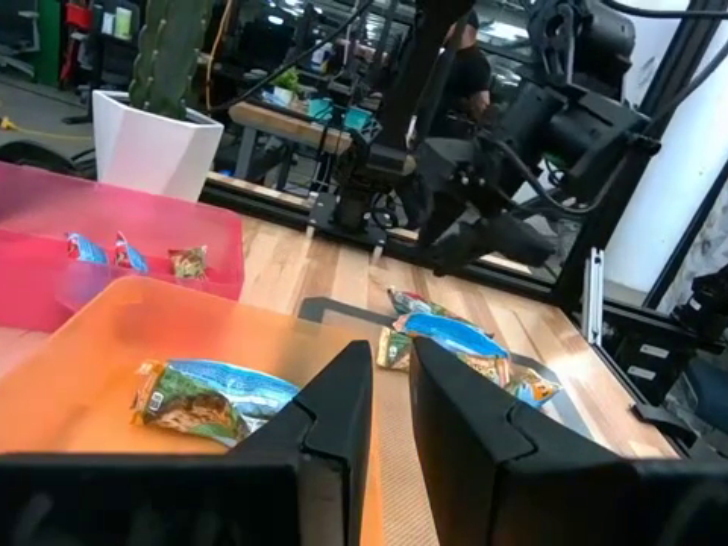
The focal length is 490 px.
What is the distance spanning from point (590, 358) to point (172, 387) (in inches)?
21.21

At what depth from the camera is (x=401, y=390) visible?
1.430 ft

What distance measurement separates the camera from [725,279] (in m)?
0.780

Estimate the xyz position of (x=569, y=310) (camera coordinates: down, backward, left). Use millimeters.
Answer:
(60, -800, -331)

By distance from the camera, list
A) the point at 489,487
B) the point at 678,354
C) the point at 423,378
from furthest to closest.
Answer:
the point at 678,354 > the point at 423,378 > the point at 489,487

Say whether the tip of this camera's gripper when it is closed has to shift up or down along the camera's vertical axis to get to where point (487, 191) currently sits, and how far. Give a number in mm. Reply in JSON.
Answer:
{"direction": "up", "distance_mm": 93}

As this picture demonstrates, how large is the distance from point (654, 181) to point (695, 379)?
6.865 ft

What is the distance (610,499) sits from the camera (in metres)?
0.038

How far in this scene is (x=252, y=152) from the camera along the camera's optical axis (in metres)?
2.280

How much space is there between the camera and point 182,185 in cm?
58.3

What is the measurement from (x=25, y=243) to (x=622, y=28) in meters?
0.585

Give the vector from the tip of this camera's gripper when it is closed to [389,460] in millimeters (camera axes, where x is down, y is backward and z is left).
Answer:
(115, -244, -11)

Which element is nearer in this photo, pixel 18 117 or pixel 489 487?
pixel 489 487

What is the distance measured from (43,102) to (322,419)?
6142 mm

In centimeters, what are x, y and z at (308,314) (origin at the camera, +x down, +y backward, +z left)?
(4.4, -52.1, 5.9)

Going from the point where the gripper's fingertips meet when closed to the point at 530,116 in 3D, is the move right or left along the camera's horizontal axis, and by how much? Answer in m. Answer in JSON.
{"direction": "right", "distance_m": 0.140}

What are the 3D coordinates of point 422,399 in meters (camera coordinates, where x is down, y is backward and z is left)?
(0.023, -0.090, -0.011)

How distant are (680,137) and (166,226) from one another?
372.1 centimetres

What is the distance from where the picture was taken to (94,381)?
1.039ft

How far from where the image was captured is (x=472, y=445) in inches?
2.63

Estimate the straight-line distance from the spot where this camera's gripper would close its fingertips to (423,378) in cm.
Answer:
2.2

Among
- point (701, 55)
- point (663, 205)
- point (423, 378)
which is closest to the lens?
point (423, 378)

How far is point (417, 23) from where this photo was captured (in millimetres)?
596

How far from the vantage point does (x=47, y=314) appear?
0.358 meters

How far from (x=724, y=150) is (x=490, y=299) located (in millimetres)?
3118

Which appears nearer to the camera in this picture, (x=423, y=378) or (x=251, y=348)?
(x=423, y=378)

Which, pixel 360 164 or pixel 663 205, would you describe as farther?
pixel 663 205
